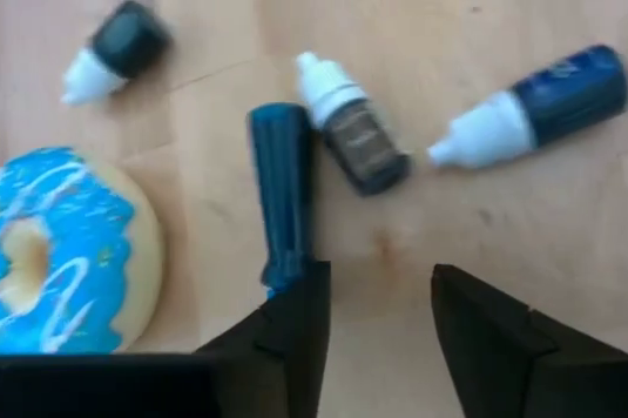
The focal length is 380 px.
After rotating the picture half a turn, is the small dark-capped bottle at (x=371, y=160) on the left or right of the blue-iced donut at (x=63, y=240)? left
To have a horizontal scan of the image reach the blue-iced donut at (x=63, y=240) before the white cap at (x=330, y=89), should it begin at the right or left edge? left
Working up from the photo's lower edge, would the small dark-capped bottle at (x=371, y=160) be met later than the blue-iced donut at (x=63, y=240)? yes
